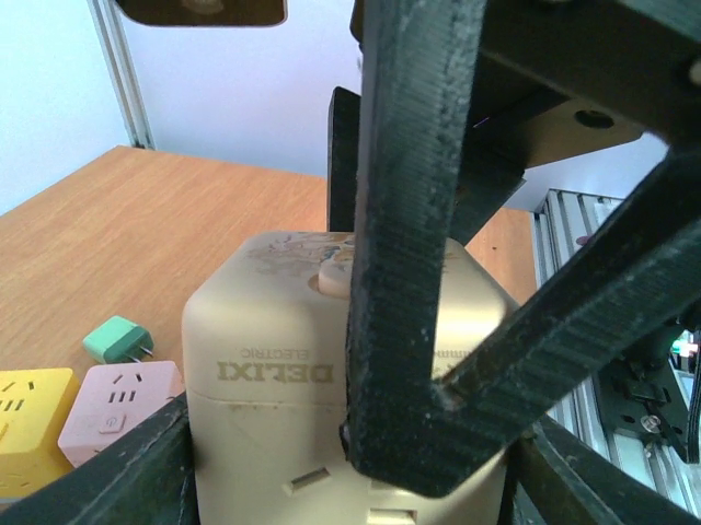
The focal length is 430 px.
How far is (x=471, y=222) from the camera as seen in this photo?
135mm

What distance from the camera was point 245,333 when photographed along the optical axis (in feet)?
0.206

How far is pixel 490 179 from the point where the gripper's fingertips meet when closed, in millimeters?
81

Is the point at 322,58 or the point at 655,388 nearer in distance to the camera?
the point at 655,388

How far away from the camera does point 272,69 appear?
26.00 inches

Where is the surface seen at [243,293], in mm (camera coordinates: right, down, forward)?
(-16, 5, 67)

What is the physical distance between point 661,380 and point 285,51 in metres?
0.618

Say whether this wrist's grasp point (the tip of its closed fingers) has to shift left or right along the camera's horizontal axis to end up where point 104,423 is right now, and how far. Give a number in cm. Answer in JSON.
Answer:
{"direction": "left", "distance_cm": 14.8}

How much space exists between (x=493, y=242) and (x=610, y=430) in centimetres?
26.7

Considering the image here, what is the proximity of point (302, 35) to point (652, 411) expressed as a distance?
61.3 centimetres

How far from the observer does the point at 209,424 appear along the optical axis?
2.67 inches

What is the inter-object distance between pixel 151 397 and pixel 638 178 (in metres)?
0.690

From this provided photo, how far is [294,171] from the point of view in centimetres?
75.5

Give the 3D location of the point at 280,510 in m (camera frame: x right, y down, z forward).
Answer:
(-0.011, 0.043, 0.072)

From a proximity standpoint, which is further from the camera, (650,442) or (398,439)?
(650,442)

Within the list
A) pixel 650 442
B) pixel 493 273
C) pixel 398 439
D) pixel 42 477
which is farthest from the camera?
pixel 493 273

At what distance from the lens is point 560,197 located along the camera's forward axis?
2.138 ft

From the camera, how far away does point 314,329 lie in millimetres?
62

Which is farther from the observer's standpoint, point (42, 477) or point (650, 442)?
point (650, 442)

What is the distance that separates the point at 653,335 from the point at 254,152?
63.2 centimetres

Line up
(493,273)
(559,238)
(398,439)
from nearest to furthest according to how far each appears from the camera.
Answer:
(398,439) < (493,273) < (559,238)

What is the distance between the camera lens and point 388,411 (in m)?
0.059

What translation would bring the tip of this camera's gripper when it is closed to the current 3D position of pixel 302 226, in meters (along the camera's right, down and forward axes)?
(-0.060, -0.077, 0.481)

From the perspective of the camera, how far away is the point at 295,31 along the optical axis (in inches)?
24.28

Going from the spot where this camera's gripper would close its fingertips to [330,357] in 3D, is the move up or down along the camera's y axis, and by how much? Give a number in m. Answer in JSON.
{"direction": "up", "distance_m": 0.019}

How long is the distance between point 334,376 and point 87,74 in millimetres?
799

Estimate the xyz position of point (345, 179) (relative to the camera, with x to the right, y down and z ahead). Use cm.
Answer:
(0.0, -2.5, 13.6)
